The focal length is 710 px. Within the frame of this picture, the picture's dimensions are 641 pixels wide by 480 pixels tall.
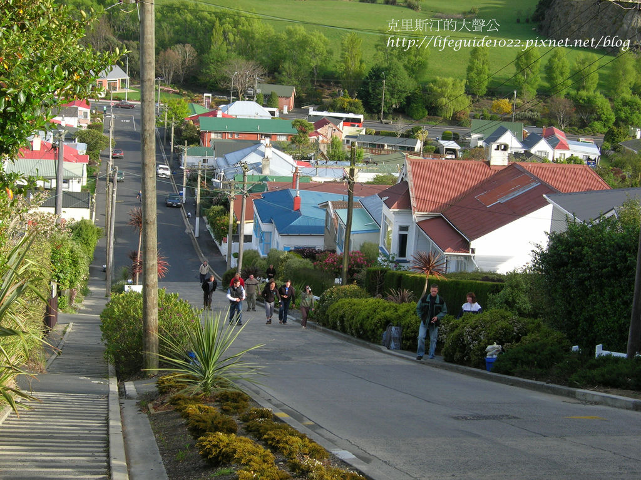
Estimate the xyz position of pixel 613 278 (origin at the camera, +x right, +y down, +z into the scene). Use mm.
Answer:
(5882, 774, 14211)

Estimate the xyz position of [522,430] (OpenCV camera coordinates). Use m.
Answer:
(2.44, 2.31, 8.55)

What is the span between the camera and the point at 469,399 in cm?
1105

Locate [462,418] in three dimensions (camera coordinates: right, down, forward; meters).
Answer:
(1.89, 2.37, 9.36)

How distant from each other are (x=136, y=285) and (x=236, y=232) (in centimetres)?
2542

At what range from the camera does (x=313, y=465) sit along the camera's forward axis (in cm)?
645

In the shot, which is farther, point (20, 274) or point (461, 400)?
point (461, 400)

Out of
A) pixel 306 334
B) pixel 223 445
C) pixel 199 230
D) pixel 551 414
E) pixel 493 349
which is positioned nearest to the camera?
pixel 223 445

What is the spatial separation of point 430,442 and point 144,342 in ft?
21.9

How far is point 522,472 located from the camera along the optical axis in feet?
21.7

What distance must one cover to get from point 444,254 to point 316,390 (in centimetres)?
1976

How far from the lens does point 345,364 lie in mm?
15953

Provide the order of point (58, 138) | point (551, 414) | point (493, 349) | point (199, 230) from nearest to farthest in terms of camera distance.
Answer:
point (551, 414) < point (493, 349) < point (58, 138) < point (199, 230)

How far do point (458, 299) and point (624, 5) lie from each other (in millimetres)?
11348

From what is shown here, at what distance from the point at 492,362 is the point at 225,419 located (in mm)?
7800

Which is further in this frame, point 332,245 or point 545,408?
point 332,245

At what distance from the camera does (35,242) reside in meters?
15.7

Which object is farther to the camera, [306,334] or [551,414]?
[306,334]

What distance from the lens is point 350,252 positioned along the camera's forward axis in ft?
120

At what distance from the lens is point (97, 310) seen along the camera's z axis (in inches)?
1362

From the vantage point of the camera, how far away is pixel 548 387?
12.3m

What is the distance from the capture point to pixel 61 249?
91.0 feet

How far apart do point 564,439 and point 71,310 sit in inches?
1055
